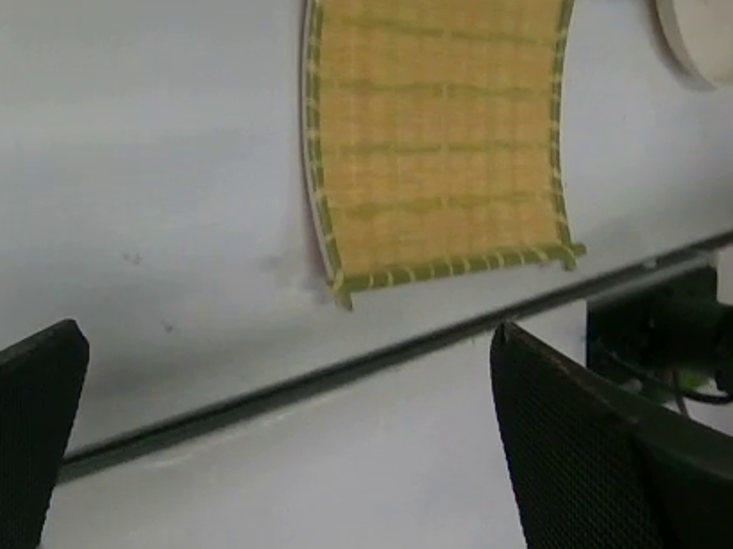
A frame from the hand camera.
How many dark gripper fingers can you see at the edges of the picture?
Two dark gripper fingers are visible.
How far does pixel (571, 353) lie from the point of view of this shot? Measure in centimetres. Answer in a sentence.
The distance between the camera and pixel (571, 353) comes out to 54.4 centimetres.
Which is the more distant of pixel (724, 143) and pixel (90, 474)? Answer in a sentence.
Of pixel (724, 143) and pixel (90, 474), the one sitting further away is pixel (724, 143).
What's the range from the camera to the mat at (440, 102)? Measure in centimetres. Answer in a sentence.
From where the picture was taken, the mat at (440, 102) is about 42.6 centimetres away.
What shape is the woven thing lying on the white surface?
It looks roughly rectangular, with slightly curved sides.
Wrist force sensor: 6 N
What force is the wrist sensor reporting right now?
6 N
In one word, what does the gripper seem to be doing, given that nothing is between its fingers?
Reaching
